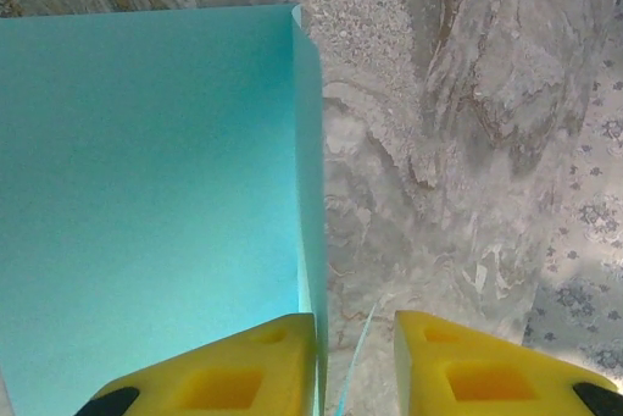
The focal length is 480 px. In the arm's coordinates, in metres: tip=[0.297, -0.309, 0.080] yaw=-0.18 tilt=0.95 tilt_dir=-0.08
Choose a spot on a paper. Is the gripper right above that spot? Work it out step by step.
Paper: pixel (137, 153)
Spot straight below the gripper: (165, 241)
Error right in the image ≈ -0.003 m
Error up in the image ≈ 0.026 m
Image right, in the arm's axes = (cos(yaw), sin(yaw)) = (cos(-0.18), sin(-0.18)) = (0.984, -0.179)
Image up, in the arm's axes = (-sin(yaw), cos(yaw)) = (0.179, 0.984)
Move = error right × image right + error up × image up = -0.003 × (0.984, -0.179) + 0.026 × (0.179, 0.984) = (0.002, 0.026) m
New position = tip + move = (0.297, -0.309) + (0.002, 0.026) = (0.299, -0.283) m
Distance to move = √(0.002² + 0.026²) = 0.026 m
Lined up (within 0.02 m)? 0.026 ≥ 0.02, so no
